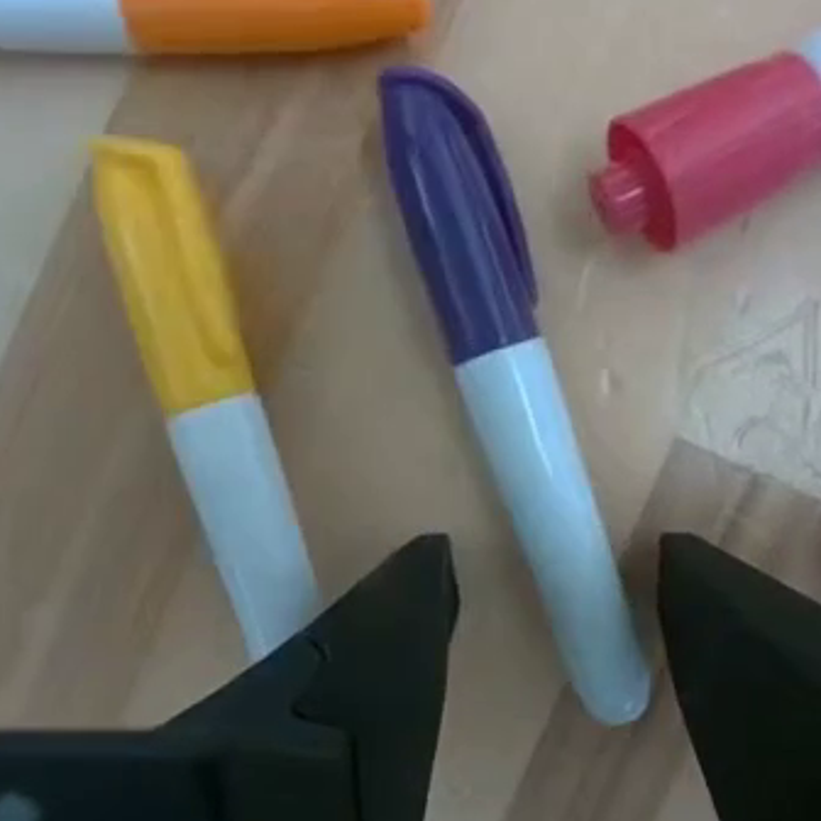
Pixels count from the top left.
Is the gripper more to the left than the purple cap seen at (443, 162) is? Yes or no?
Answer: No
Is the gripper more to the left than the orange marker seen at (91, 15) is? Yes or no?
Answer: No
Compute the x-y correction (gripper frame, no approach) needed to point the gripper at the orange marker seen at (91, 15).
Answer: 57 millimeters left / 68 millimeters up.
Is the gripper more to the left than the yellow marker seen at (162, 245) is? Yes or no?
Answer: No
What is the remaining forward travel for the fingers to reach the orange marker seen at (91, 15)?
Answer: 11 millimeters forward.
